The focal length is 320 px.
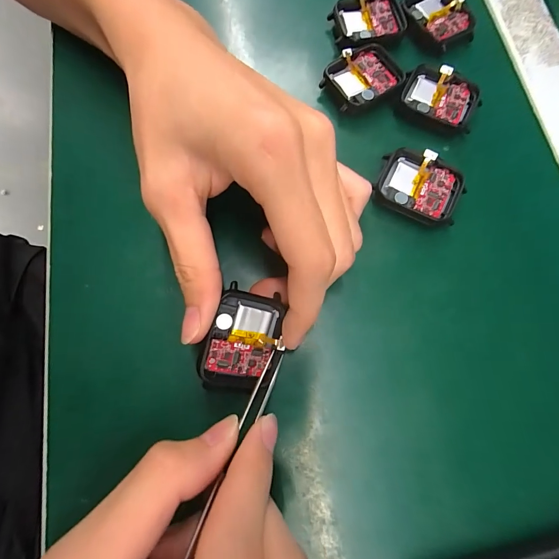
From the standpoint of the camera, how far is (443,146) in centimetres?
19.2

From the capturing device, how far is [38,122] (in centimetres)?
107.4

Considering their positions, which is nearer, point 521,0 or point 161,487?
point 161,487

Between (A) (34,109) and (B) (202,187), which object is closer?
(B) (202,187)

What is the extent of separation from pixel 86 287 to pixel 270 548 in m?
0.145

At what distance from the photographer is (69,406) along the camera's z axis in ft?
0.500

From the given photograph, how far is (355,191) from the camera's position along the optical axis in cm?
16.1

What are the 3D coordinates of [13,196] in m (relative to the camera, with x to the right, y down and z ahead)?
(-0.842, -0.262, 1.004)

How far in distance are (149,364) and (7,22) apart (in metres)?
1.721

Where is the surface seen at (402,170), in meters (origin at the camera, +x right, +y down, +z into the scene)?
(0.070, -0.062, 0.180)

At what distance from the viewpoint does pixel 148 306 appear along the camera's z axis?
0.167 meters

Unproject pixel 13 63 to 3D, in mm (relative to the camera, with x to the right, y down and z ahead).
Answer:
(-1026, -834, 1223)

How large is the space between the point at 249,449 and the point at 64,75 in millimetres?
255

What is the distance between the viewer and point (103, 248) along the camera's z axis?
0.584 ft

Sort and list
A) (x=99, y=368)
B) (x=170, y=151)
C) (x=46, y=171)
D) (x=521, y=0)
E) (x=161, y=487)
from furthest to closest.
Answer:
(x=46, y=171)
(x=521, y=0)
(x=99, y=368)
(x=170, y=151)
(x=161, y=487)

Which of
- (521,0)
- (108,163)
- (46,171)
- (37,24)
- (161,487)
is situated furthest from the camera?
(37,24)

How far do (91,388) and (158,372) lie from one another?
1.25 inches

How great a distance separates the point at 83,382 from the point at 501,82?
11.97 inches

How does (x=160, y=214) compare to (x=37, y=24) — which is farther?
(x=37, y=24)

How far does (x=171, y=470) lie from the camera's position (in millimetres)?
107

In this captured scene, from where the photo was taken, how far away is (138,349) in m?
0.163

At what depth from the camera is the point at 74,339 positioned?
0.519 ft

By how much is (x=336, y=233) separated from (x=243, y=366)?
7.5 cm
